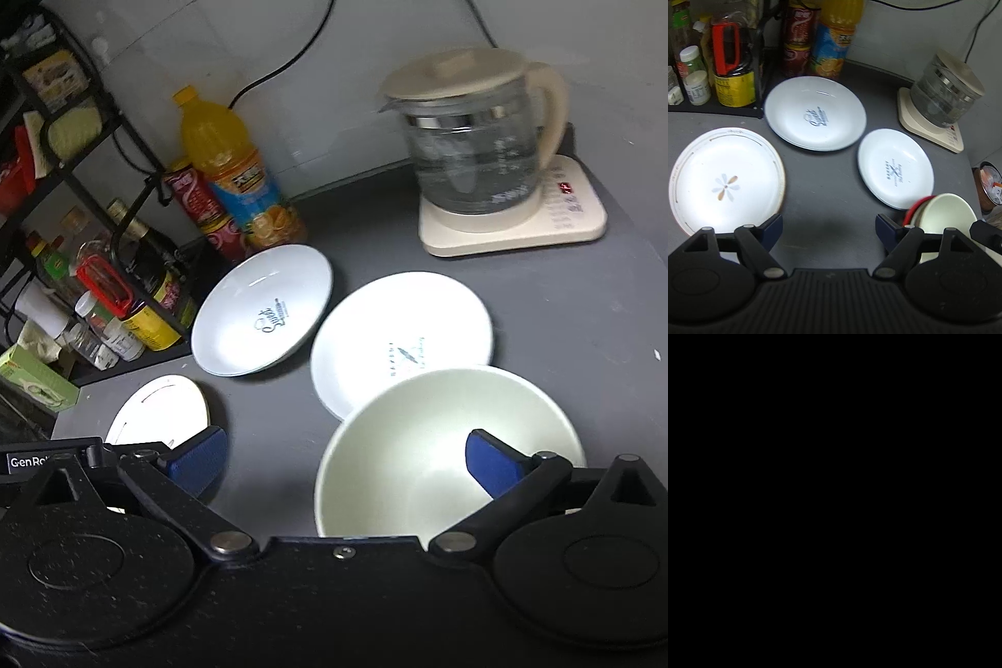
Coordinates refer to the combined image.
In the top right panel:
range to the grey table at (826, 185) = 33.1 centimetres.
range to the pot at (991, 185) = 65.2 centimetres.
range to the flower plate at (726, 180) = 28.0 centimetres.
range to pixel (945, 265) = 5.7 centimetres.
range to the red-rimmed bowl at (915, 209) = 26.0 centimetres.
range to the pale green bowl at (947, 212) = 27.8 centimetres.
